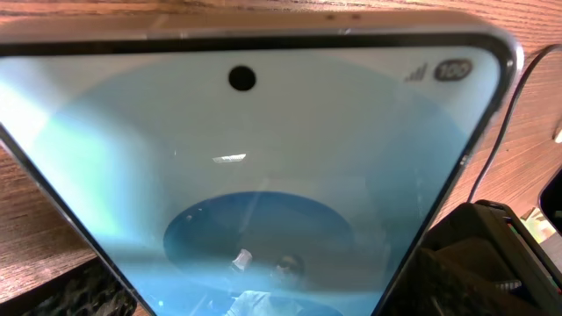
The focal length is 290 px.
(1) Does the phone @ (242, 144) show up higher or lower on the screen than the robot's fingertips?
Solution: higher
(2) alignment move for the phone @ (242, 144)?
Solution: left 0.6 centimeters, up 5.3 centimeters
